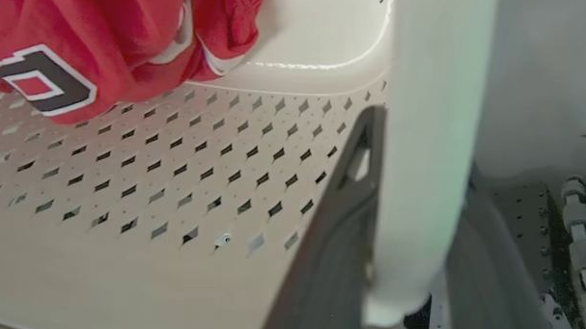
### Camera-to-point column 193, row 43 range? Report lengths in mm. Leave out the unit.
236

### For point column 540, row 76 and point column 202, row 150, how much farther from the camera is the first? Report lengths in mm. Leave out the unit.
160

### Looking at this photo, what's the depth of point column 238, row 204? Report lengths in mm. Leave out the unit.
209

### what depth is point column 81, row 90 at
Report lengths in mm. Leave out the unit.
208

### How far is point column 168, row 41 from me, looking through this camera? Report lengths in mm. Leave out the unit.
206

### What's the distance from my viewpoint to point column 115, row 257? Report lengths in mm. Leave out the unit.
194

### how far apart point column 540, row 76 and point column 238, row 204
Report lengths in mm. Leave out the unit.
322

